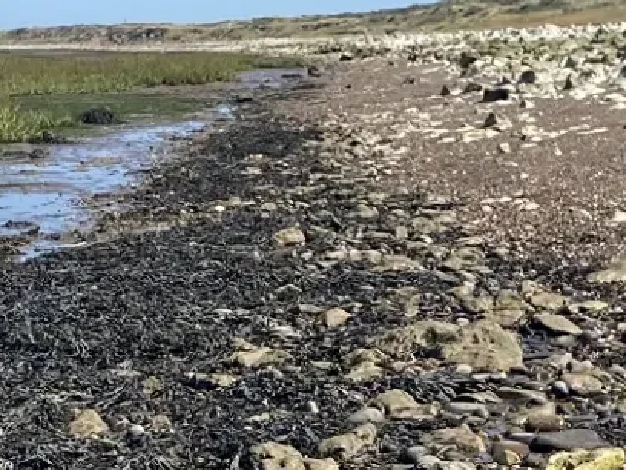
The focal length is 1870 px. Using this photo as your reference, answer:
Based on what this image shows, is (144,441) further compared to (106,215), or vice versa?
(106,215)

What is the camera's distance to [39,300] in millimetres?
11169

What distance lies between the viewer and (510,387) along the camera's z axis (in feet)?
26.1

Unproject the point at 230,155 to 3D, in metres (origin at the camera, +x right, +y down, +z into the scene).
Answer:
(-1.02, -0.97, 22.87)

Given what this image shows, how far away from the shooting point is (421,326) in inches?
356

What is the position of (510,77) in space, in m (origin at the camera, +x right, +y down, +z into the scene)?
(3.68, -2.95, 35.08)

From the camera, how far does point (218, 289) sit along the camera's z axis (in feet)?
37.1

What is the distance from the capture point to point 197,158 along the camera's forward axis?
22817mm

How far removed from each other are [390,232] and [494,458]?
6.94 metres

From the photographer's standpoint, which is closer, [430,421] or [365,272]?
[430,421]

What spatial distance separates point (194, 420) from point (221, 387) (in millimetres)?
612

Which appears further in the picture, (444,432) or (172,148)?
(172,148)

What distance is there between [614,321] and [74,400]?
288cm

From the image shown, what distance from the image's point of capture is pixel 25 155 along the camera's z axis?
25017 mm

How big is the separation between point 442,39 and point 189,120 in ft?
133

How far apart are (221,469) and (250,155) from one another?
51.3 ft

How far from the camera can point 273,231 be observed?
14106 mm

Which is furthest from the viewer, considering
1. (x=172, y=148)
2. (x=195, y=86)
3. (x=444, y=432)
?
(x=195, y=86)

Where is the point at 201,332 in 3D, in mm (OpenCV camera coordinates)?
(-588, 511, 9797)

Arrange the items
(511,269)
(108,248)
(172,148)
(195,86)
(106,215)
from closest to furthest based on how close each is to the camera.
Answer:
(511,269)
(108,248)
(106,215)
(172,148)
(195,86)

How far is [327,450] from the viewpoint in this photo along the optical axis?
704 centimetres

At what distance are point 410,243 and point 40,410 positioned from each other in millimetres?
5319

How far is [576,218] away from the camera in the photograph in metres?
13.4
